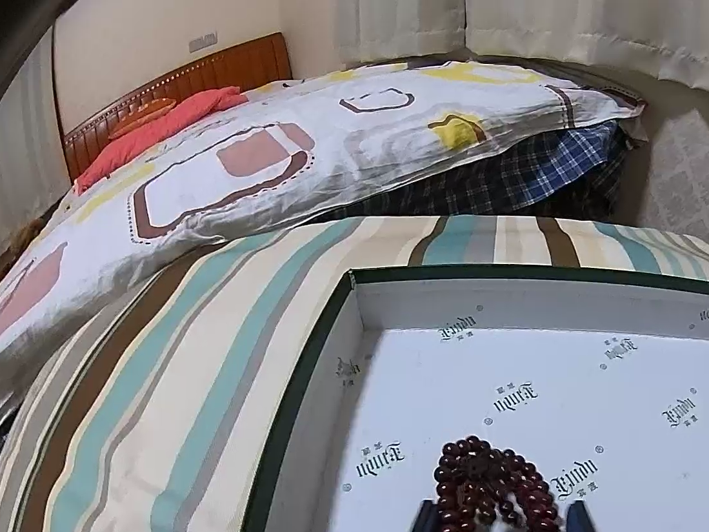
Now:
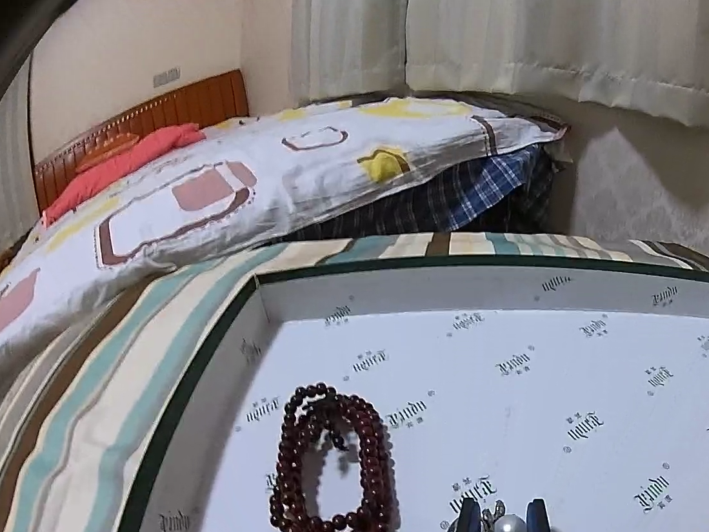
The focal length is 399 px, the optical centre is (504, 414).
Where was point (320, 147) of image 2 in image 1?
[384, 110]
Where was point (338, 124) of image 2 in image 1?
[401, 86]
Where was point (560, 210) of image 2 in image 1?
[632, 189]
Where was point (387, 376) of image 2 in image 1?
[541, 422]
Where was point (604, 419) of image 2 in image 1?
out of view
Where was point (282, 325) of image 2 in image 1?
[383, 334]
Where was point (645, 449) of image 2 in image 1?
out of view
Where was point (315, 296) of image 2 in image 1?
[432, 302]
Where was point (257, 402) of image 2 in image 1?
[369, 448]
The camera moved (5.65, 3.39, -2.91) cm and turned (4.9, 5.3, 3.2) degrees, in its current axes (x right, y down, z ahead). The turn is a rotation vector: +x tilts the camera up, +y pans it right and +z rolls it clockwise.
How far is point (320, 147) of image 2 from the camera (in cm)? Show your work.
Match in image 1: (384, 110)
Lens distortion: too large to triangulate
Estimated depth ≈ 49.7 cm
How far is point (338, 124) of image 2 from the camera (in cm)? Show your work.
Match in image 1: (401, 86)
Lens distortion: too large to triangulate
Estimated depth ≈ 56.4 cm
